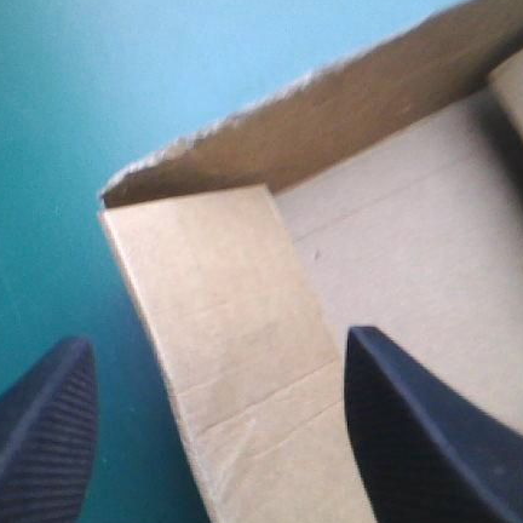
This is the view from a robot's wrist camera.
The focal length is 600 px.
you're the gripper. is the box seen at (371, 195) less than 15 centimeters from your fingertips?
No
